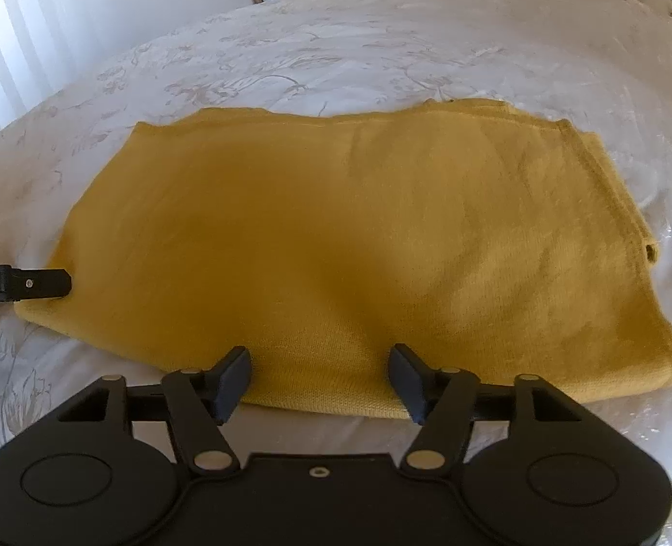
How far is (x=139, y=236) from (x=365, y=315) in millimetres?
155

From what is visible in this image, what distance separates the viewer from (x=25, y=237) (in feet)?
0.778

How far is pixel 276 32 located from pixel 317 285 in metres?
0.561

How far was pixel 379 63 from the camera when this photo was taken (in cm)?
34.8

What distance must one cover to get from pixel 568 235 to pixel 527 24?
23.08 inches

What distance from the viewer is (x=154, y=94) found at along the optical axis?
1.287ft

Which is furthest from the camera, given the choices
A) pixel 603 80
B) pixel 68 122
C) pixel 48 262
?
pixel 68 122

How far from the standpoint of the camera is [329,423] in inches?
4.87

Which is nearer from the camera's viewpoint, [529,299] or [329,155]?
[529,299]

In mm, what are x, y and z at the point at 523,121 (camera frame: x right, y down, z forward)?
(149, -120, 239)

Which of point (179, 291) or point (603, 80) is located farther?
point (603, 80)

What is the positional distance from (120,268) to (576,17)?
0.873 m

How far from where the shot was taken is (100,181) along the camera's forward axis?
10.19 inches

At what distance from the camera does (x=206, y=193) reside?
0.725 feet

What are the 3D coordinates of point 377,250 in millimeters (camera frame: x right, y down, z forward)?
(20, -11, 170)

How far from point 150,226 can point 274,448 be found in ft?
0.537

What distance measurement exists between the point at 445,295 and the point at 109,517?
0.461ft

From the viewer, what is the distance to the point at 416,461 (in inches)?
2.23

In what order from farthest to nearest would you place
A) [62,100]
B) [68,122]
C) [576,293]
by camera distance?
[62,100]
[68,122]
[576,293]

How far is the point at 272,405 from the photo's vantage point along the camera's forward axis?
12.8 cm

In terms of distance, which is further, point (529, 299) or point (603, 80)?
point (603, 80)

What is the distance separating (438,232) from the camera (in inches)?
6.77

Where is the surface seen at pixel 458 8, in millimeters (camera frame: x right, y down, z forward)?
(251, -533, 552)
